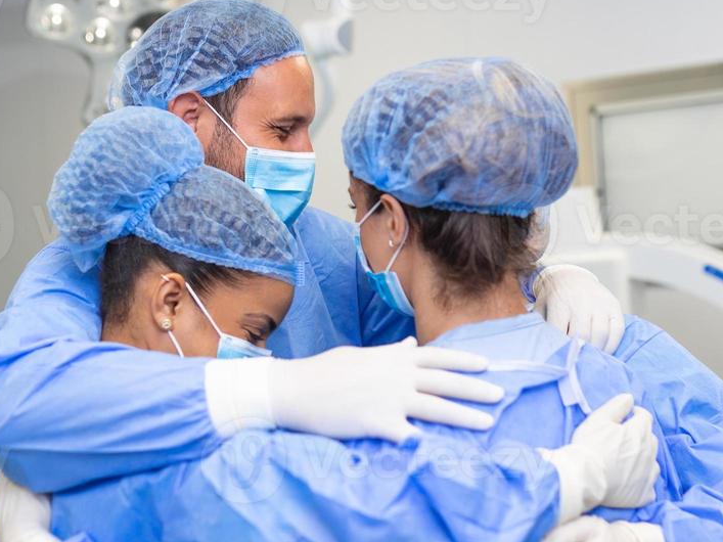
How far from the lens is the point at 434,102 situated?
1239 millimetres

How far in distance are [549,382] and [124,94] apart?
718mm

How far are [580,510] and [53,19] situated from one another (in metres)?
2.57

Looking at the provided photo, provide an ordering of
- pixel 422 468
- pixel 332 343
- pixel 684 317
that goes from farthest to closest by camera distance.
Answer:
1. pixel 684 317
2. pixel 332 343
3. pixel 422 468

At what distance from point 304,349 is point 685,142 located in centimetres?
252

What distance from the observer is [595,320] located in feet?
4.57

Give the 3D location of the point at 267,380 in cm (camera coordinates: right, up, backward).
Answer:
(-9, -11, -116)

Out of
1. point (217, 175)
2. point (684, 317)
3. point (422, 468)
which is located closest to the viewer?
point (422, 468)

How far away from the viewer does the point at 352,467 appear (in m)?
1.10

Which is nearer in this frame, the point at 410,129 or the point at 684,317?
the point at 410,129

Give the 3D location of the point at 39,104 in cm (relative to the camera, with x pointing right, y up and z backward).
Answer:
(-142, 73, -524)

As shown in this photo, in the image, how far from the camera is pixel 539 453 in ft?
3.75

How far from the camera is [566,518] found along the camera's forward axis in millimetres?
1132

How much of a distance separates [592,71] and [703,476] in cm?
276

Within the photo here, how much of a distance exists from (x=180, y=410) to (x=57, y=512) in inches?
8.3

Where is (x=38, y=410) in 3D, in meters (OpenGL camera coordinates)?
(-0.31, -0.13, -1.15)

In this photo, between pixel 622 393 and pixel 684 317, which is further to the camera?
pixel 684 317

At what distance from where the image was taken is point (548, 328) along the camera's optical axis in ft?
4.24

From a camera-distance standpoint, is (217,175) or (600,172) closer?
(217,175)

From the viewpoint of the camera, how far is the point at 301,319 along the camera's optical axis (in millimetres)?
1571

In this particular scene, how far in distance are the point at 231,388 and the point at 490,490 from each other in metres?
0.26

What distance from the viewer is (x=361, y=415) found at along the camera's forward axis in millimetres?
1119

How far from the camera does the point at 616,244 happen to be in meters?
3.05
